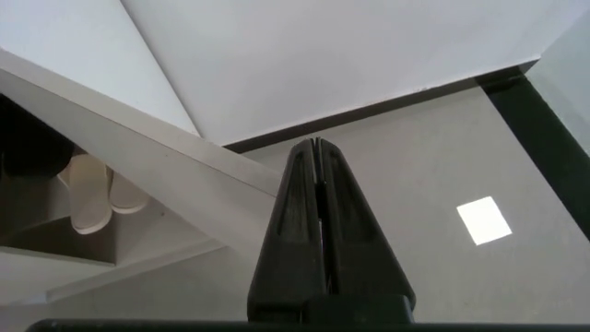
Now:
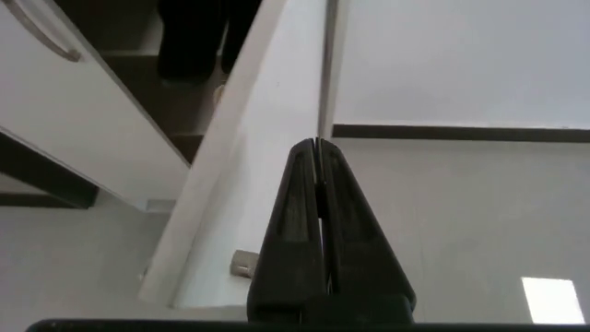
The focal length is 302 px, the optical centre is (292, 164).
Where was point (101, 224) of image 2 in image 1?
out of view
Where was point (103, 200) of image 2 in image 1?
out of view
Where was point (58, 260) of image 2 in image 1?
out of view
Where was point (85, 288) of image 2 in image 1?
out of view
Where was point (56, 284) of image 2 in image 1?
out of view
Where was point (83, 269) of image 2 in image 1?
out of view
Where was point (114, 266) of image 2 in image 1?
out of view
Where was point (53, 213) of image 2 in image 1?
out of view
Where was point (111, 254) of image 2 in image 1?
out of view
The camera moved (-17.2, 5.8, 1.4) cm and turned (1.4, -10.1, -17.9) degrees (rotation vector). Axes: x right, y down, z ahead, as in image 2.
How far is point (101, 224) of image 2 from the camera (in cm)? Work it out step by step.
Match in image 1: out of view, so can't triangulate
Estimated depth ≈ 100.6 cm
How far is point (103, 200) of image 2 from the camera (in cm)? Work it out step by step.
Match in image 1: out of view, so can't triangulate
Estimated depth ≈ 103.9 cm
